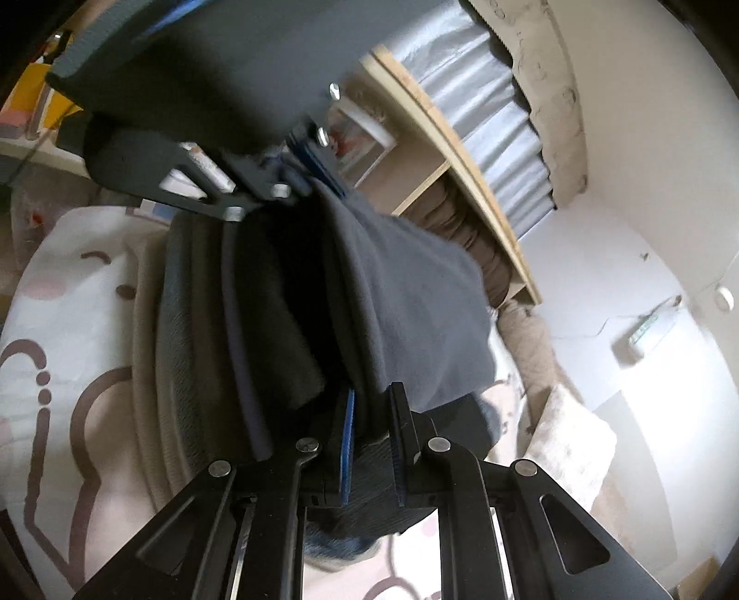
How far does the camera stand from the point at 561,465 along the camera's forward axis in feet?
1.834

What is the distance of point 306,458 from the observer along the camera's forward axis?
0.070 metres

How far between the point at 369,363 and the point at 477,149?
2.839 feet

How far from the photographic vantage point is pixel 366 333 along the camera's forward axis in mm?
112

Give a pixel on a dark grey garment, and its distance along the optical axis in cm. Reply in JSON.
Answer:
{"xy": [406, 296], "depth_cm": 16.1}

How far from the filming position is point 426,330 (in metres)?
0.164

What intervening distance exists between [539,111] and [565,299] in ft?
2.627

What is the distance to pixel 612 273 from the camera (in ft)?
3.030

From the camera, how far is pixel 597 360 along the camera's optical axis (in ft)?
3.035

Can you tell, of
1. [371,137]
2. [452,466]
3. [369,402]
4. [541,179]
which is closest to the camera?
[452,466]

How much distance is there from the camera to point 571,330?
3.372 feet

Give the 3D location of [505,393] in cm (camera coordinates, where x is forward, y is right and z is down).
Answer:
(59.8, 31.0, 17.9)

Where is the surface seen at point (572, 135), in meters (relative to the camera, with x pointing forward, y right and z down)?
(0.735, 0.787, -0.713)

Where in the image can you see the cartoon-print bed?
(60, 286)

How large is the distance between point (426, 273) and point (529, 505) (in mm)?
156

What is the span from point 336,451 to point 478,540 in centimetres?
4.8

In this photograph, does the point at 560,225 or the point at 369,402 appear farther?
the point at 560,225

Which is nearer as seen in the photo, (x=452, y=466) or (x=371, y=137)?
(x=452, y=466)

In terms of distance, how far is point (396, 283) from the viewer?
15.8cm
